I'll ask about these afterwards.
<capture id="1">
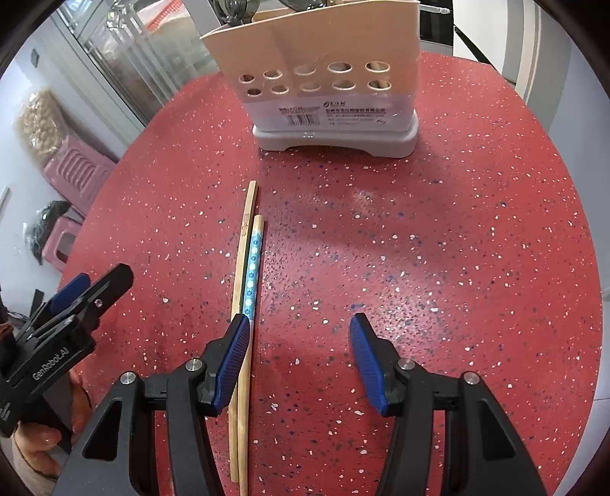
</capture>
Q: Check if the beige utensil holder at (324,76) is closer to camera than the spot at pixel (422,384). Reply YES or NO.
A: NO.
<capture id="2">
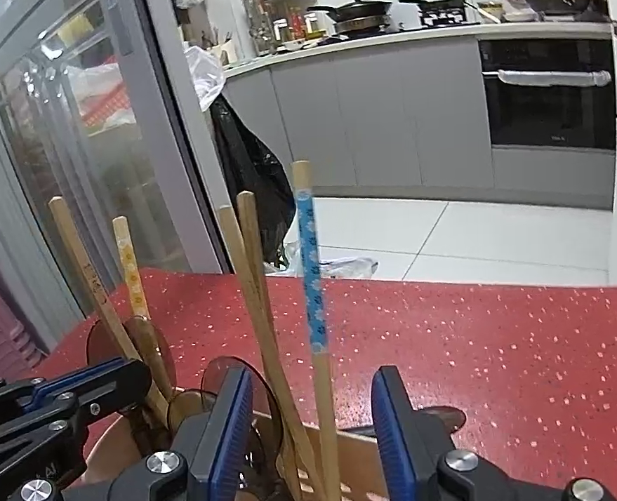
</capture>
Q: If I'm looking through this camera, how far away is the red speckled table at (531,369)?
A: 32.1 cm.
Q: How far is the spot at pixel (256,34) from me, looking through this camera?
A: 221.6 cm.
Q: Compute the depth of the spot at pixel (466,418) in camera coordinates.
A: 29.9 cm.
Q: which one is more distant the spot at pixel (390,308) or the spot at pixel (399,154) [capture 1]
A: The spot at pixel (399,154).
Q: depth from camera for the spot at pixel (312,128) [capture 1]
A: 17.1 cm.
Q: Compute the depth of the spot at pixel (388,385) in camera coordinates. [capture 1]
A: 6.8 cm.
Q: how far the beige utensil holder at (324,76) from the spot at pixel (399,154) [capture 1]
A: 8.7 cm.
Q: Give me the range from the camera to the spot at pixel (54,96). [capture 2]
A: 65.6 cm.
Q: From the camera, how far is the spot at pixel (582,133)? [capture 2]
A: 142.4 cm.
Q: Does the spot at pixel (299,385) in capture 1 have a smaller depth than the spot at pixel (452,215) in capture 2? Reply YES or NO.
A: YES.
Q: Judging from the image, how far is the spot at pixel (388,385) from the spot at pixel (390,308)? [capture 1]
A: 6.7 cm.
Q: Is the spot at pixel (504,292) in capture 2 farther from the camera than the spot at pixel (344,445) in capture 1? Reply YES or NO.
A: YES.
